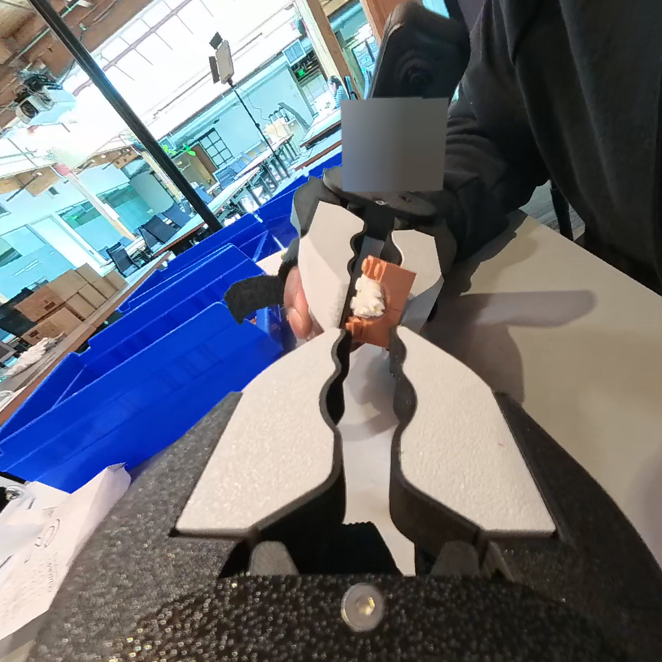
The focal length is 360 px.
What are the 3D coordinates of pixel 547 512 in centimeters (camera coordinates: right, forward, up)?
(4.0, 5.8, -3.3)

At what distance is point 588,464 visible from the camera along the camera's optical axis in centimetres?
15.4

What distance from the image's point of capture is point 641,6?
0.506 feet

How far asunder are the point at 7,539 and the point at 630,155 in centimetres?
57.3

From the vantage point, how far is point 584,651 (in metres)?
0.038

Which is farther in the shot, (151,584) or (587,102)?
(587,102)

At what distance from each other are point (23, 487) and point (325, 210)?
0.542m

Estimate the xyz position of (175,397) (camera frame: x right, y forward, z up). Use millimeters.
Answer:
(-148, 370, -69)

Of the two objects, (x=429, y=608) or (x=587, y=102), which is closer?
(x=429, y=608)

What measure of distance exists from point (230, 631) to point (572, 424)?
0.627ft

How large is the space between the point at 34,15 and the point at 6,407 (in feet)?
17.619

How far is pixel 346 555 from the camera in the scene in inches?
6.70

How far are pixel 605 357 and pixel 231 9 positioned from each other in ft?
22.519

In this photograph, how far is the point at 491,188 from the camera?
34.6 cm

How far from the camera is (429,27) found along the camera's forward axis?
185 millimetres

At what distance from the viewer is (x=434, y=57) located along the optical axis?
19.1cm

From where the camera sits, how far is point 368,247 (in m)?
0.225

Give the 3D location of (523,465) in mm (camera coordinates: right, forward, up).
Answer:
(40, 68, -28)

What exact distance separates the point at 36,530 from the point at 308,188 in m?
0.421

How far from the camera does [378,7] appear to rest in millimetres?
1396
